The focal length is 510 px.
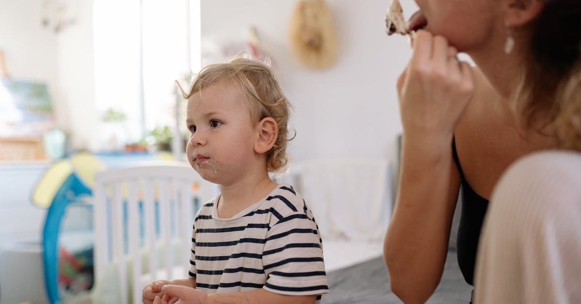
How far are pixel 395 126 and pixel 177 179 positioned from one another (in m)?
1.44

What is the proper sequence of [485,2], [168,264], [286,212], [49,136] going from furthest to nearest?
[49,136]
[168,264]
[286,212]
[485,2]

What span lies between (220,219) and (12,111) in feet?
14.2

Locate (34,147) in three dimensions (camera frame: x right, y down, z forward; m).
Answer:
(-2.33, -0.04, 4.63)

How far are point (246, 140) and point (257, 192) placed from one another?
0.09 m

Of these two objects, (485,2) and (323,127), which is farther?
(323,127)

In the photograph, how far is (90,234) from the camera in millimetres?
3600

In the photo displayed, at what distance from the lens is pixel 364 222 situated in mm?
2797

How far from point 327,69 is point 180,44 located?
190 centimetres

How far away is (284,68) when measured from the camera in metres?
3.31

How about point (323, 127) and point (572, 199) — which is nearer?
point (572, 199)

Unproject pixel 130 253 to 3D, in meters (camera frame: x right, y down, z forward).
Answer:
(-0.58, 0.37, 1.86)

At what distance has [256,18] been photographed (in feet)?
11.2

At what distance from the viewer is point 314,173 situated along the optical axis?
299cm

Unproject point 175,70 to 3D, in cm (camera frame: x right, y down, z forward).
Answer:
(-104, -74, 462)

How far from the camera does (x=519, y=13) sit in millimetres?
610

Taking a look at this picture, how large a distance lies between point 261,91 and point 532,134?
1.53 feet

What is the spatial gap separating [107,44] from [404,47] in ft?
10.8

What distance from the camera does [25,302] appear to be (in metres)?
3.31

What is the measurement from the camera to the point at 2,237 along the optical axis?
3914 mm

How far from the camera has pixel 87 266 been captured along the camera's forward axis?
340cm

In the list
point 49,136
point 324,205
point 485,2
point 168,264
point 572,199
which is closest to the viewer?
point 572,199

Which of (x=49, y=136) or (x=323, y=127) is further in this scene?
(x=49, y=136)
